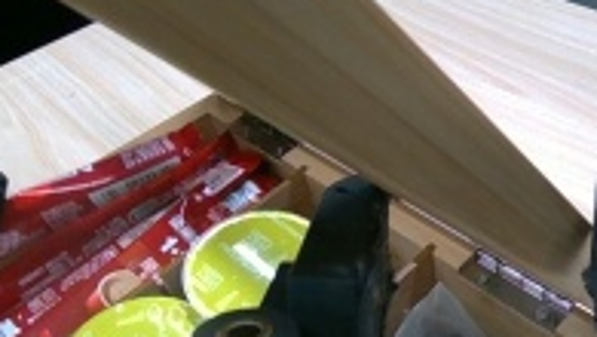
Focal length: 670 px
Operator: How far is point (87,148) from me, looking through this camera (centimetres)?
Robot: 45.6
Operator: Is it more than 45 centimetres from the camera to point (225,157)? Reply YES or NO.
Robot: NO
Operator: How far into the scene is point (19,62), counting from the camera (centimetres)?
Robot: 56.7
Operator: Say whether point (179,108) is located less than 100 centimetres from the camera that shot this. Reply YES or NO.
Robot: YES
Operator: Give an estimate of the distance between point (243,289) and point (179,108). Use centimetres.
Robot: 25.6
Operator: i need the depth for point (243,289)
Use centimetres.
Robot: 23.3
